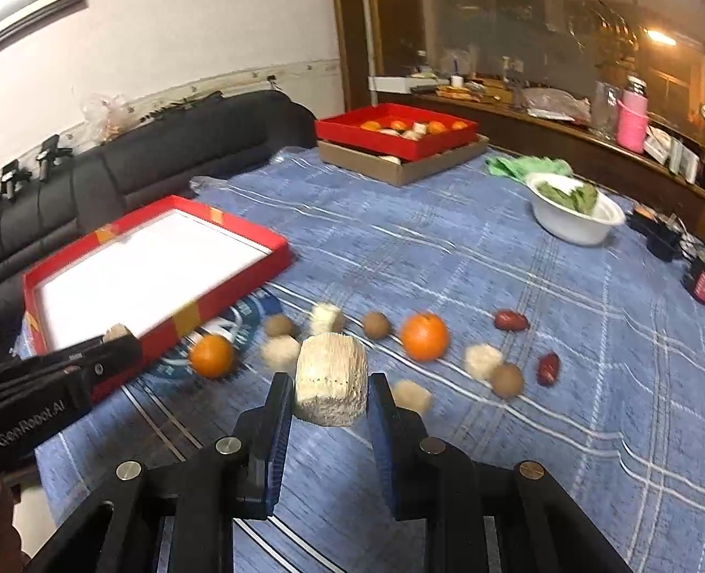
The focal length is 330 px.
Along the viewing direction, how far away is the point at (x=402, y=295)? 29.3 centimeters
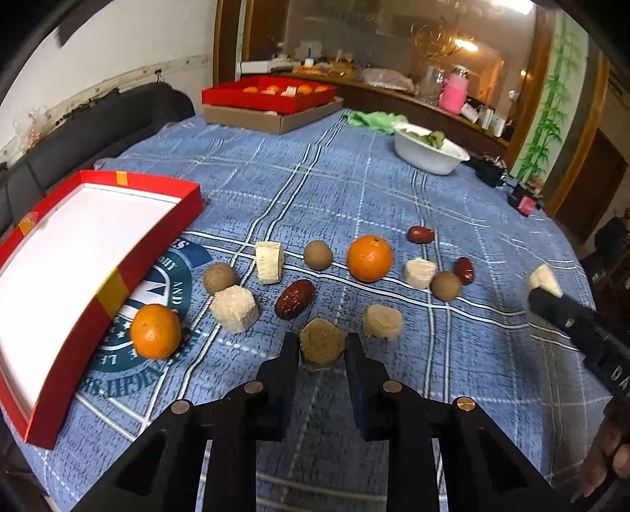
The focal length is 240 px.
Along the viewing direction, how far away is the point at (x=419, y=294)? 18.3 centimeters
